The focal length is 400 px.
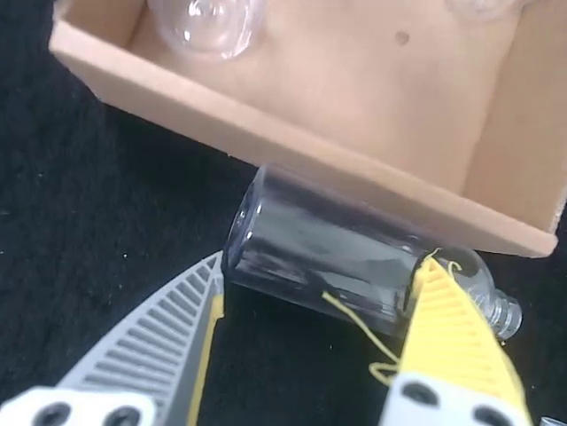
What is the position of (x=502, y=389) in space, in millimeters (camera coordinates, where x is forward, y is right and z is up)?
(79, 45, -36)

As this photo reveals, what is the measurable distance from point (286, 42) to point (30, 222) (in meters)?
0.119

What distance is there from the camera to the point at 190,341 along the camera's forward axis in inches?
3.80

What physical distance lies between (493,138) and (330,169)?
0.096m

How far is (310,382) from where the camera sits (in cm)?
16.3

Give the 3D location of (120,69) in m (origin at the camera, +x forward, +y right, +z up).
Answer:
(0.104, -0.039, 0.035)

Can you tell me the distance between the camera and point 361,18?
0.169 metres

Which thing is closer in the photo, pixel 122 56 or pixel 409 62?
pixel 122 56

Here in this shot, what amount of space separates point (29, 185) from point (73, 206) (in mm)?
16

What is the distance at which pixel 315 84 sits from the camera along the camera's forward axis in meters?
0.165

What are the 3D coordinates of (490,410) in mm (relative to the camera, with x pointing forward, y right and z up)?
(71, 38, -36)

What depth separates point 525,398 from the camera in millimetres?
180

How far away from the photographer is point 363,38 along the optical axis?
169mm

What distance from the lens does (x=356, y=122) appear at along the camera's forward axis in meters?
0.168

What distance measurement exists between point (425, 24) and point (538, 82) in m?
0.051

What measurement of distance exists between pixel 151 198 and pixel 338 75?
0.090 metres

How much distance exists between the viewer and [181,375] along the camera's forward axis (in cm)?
8.8

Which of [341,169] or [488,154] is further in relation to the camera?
[488,154]

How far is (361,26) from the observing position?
16.9 cm

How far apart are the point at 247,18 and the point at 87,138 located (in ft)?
0.254
